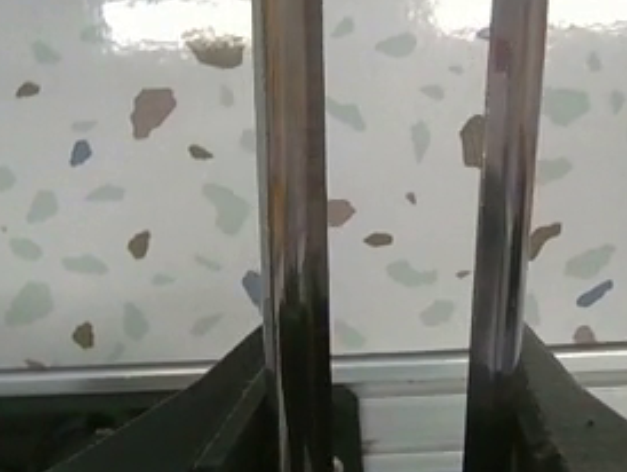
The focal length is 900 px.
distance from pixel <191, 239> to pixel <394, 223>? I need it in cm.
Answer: 7.7
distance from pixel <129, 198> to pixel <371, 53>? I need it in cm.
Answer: 10.5
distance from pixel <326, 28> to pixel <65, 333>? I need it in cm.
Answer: 16.3
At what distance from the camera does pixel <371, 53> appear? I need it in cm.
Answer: 30.6
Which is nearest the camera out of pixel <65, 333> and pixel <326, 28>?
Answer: pixel <326, 28>
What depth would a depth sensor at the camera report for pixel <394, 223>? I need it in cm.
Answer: 33.6
